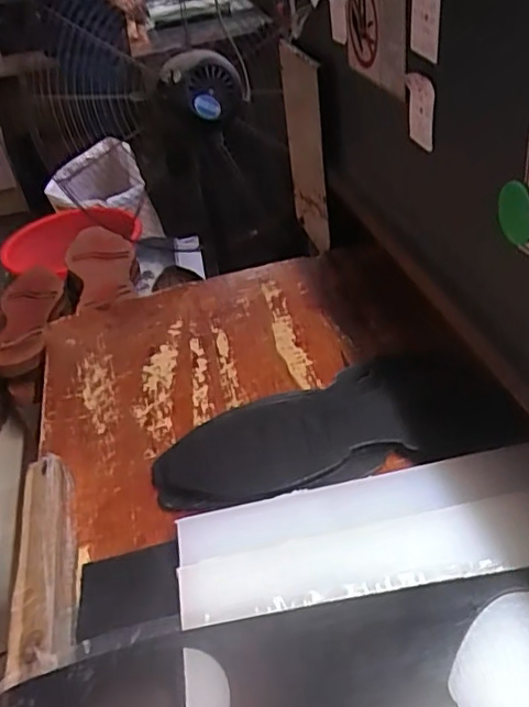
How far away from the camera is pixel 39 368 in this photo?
2.897 feet

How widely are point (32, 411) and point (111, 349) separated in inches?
4.49

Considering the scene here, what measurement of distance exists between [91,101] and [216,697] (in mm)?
1389

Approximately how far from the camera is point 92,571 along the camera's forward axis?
0.515 m

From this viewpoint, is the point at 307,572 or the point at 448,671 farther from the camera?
the point at 307,572

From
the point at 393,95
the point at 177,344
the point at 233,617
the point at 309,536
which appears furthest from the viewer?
the point at 177,344

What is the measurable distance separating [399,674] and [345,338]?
0.393 m

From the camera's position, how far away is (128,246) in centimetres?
110.0

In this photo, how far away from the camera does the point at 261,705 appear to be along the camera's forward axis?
0.369m

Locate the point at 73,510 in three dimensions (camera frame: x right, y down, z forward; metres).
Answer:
(-0.172, 0.142, 0.566)

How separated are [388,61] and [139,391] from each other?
0.418 metres

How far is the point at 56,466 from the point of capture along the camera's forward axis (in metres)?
0.582

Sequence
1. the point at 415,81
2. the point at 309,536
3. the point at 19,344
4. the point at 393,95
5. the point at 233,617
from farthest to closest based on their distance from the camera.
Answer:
the point at 19,344, the point at 393,95, the point at 415,81, the point at 309,536, the point at 233,617

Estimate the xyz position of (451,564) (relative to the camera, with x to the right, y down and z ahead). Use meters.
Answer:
(0.125, 0.141, 0.420)

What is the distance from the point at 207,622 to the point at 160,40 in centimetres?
236.1

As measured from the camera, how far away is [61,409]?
26.58 inches

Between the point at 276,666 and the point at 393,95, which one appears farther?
the point at 393,95

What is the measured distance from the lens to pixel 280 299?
0.779 meters

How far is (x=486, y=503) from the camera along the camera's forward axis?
1.508ft

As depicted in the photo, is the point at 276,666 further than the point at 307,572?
No

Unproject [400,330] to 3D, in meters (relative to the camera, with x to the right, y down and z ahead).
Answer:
(0.146, -0.025, 0.675)

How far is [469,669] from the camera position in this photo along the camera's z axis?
14.43 inches

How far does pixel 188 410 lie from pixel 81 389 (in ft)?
0.454
